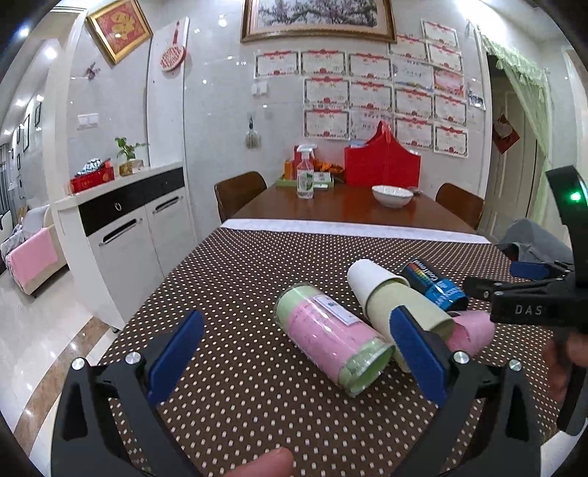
1. Going by depth from the camera, is the spray bottle at <304, 176> the nearer one relative to the red box at <382, 161>? Answer in JSON.
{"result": true}
2. Does point <440, 173> or point <258, 273> sit farther from the camera? Answer in JSON.
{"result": "point <440, 173>"}
3. Looking at this photo, would you say the pink-and-green cup at <330, 337> is nearer to the camera than point <425, 91>? Answer in JSON.
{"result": true}
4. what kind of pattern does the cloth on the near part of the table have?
it has small white polka dots on a dark brown background.
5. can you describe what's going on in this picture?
it's a bright room with a long table, and several cups and a dark can are lying on their sides at the near end. black gripper arms with blue pads reach in from the bottom, and another gripper is held at the right. behind the table there are chairs, a white cabinet and a wall covered in certificate-like sheets.
6. distance from camera to point <415, 180> (m)? Answer in JSON.
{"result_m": 1.065}
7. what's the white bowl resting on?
it's on the brown wooden part of the table at the far end.
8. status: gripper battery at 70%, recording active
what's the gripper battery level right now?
70%
